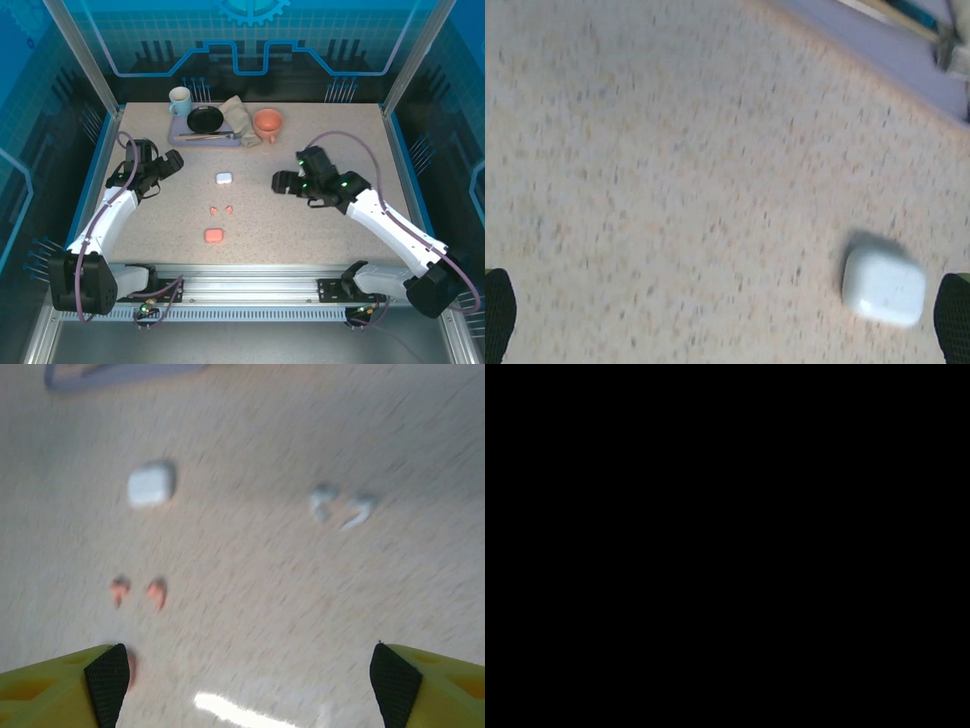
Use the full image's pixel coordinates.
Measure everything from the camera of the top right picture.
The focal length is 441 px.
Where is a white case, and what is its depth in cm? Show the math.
Pixel: (883, 283)
Edge pixels: (877, 320), (891, 249)
Size in the image = √((891 - 877)² + (320 - 249)²) = 72 px
Actual size ≈ 4.5 cm
Distance from the camera = focal length × actual size / size in the image = 441 × 4.5 / 72 = 27.6 cm
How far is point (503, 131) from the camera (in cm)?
22.7
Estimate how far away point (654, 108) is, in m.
0.261
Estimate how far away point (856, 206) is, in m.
0.303
